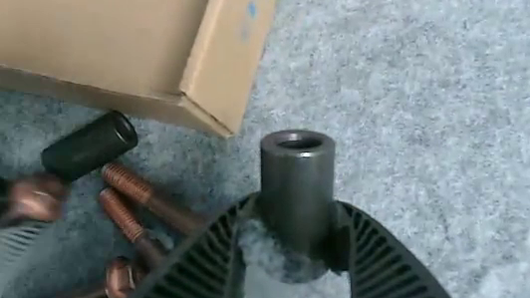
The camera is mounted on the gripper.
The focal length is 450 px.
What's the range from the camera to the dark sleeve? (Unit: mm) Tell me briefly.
From the viewpoint of this photo, the dark sleeve is 105 mm away.

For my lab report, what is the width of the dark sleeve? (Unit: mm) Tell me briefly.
The width of the dark sleeve is 18 mm.

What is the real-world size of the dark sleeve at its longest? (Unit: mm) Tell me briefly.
The span of the dark sleeve along its longest direction is 31 mm.

